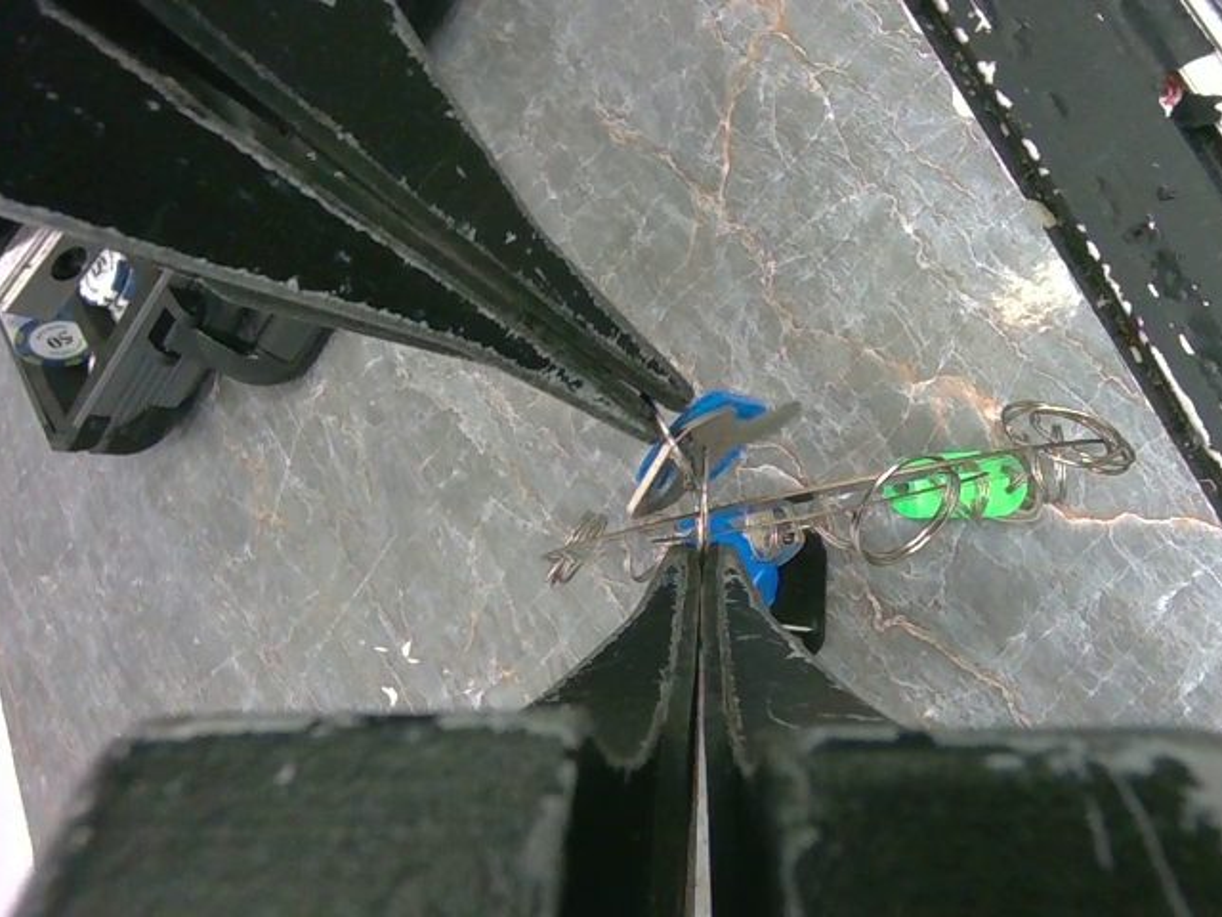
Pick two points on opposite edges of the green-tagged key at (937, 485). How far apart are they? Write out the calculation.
True span: about 4.8 cm
Edge pixels: (884, 487), (1027, 483)
Span in the image = sqrt((1027 - 884)^2 + (487 - 483)^2) = 143 px
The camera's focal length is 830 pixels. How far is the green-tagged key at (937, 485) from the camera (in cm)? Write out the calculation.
Depth = focal length * true span / span in the image = 830 * 4.8 / 143 = 27.9 cm
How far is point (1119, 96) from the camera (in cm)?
26.6
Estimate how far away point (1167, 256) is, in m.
0.26
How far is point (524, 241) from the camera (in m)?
0.10
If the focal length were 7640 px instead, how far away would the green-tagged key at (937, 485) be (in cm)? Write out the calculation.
Depth = focal length * true span / span in the image = 7640 * 4.8 / 143 = 256.4 cm
